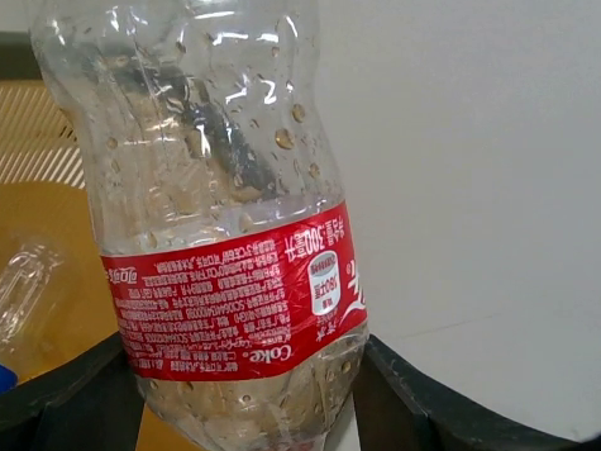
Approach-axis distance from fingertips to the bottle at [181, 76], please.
roughly 2.9 centimeters
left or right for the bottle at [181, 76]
left
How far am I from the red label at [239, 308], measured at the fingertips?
roughly 4.1 centimeters
